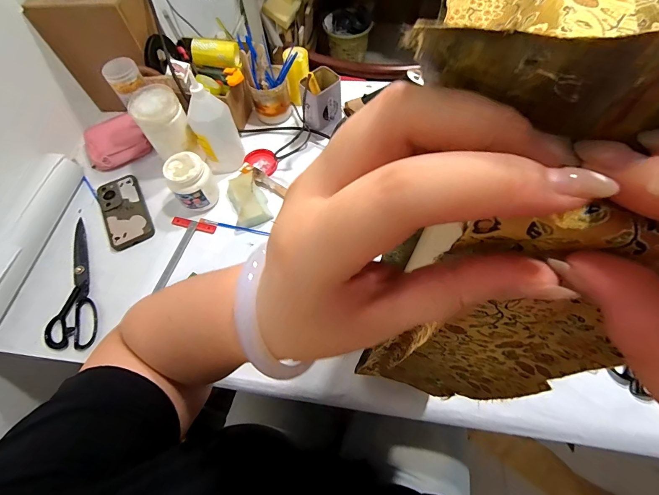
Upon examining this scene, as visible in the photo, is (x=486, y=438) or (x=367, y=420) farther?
(x=486, y=438)

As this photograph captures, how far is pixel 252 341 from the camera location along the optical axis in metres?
0.178

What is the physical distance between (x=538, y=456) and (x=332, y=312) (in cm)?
127.4

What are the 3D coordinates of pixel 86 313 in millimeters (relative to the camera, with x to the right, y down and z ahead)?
(-413, 112, 563)

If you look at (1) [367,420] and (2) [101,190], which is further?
(2) [101,190]

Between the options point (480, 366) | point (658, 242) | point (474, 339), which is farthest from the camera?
point (480, 366)

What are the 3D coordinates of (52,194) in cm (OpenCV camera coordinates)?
(-54.0, -10.3, 64.4)

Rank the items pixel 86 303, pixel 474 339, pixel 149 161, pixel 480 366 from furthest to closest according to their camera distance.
pixel 149 161 → pixel 86 303 → pixel 480 366 → pixel 474 339

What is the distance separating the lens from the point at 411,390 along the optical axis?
0.480 metres

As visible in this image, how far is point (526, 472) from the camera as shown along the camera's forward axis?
101.4 cm

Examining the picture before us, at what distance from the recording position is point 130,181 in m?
0.682

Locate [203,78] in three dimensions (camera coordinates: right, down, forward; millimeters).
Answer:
(-257, -347, 678)

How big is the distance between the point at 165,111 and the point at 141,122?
0.051m

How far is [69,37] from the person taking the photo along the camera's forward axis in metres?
0.642

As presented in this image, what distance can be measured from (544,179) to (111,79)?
72.4 cm

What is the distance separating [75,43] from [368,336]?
85.4 cm

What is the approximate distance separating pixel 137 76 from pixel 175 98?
0.275 feet

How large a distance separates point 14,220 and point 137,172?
0.734 feet

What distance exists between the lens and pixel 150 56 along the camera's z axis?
660 millimetres

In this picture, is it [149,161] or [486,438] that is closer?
[149,161]

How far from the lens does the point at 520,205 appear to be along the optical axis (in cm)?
8.4

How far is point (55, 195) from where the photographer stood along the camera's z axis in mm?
650

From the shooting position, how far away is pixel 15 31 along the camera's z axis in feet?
2.463
